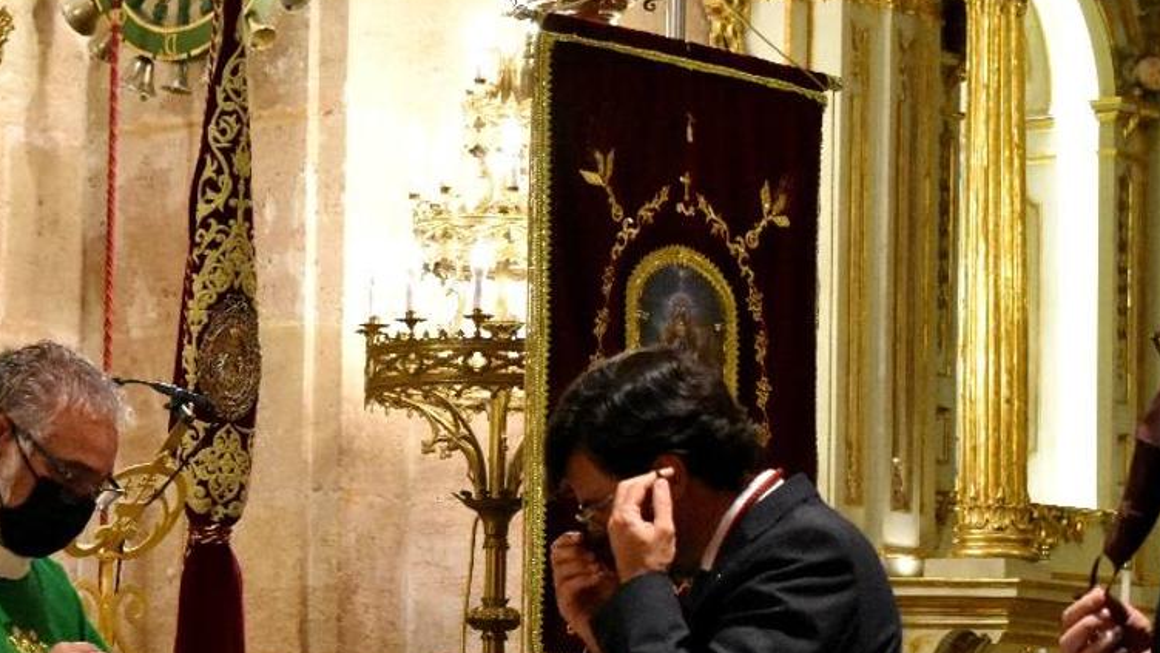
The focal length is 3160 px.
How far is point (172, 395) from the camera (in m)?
7.289
